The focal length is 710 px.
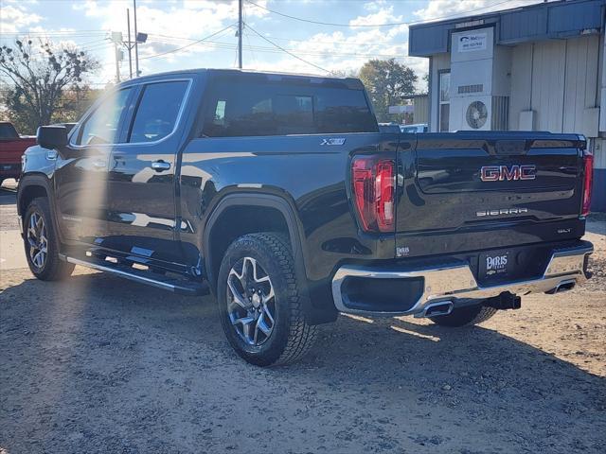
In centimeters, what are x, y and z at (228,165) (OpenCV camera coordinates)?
(-49, -40, 467)

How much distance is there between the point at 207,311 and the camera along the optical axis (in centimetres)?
613

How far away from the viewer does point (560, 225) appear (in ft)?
15.0

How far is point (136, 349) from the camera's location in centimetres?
500

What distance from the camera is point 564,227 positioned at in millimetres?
4602

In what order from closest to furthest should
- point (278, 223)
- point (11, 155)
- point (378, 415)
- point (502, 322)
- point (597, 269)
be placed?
point (378, 415) → point (278, 223) → point (502, 322) → point (597, 269) → point (11, 155)

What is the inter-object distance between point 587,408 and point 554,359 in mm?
814

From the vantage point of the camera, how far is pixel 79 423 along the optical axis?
12.3ft

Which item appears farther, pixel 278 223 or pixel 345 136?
pixel 278 223

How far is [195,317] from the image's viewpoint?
593 centimetres

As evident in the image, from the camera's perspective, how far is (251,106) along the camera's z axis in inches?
218

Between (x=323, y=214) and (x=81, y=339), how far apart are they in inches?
91.5

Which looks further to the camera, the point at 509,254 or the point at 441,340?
the point at 441,340

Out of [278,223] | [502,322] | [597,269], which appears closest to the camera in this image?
[278,223]

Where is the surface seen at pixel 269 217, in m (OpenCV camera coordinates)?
(-0.23, -0.07, 4.77)

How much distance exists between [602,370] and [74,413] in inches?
127

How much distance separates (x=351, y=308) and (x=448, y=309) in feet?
1.79

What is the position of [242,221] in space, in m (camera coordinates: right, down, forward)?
(-0.42, -0.04, 4.95)

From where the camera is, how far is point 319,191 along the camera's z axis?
4031 millimetres

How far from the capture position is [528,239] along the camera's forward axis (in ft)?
14.4

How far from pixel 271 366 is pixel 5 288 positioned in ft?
12.0

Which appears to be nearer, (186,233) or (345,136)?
(345,136)

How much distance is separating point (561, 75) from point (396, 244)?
12041mm
